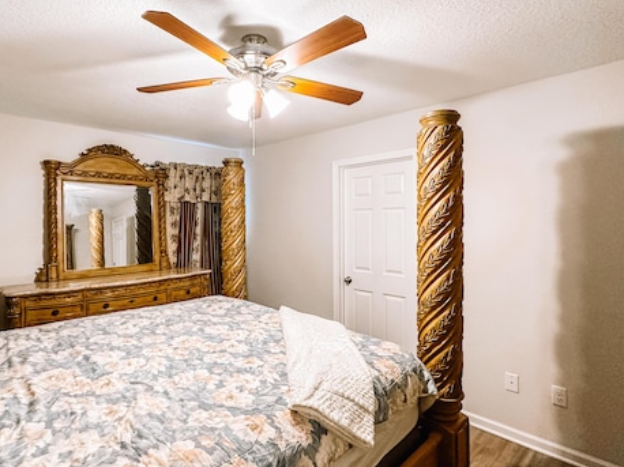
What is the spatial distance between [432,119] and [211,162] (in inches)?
115

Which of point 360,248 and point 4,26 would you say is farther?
point 360,248

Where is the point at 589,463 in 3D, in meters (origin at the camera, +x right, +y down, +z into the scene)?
(1.58, 1.32, 2.28)

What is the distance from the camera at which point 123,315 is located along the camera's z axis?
7.12 ft

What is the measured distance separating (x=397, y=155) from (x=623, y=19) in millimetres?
1525

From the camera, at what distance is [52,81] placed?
2.02 meters

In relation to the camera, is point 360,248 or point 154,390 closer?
point 154,390

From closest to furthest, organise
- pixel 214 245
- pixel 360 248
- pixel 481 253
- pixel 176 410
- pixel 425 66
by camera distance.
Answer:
pixel 176 410, pixel 425 66, pixel 481 253, pixel 360 248, pixel 214 245

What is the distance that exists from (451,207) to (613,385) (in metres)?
1.47

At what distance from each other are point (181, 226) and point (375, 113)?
2293 millimetres

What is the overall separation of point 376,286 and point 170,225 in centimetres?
219

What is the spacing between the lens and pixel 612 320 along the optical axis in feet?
7.26

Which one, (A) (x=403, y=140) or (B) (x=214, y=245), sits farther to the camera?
(B) (x=214, y=245)

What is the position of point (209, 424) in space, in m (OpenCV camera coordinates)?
(-0.32, 0.58, 1.08)

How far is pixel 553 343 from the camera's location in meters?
2.40

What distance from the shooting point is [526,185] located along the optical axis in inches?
97.2

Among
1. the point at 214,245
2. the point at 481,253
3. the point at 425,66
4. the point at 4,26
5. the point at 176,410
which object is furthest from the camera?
the point at 214,245

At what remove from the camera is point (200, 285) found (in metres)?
3.54

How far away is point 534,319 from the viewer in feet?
8.09

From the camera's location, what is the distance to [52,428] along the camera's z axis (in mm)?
984

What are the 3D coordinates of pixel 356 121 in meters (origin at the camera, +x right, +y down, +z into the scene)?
(0.38, -1.02, 3.22)

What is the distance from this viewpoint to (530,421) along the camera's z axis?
8.17ft

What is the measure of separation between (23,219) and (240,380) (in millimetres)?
2628
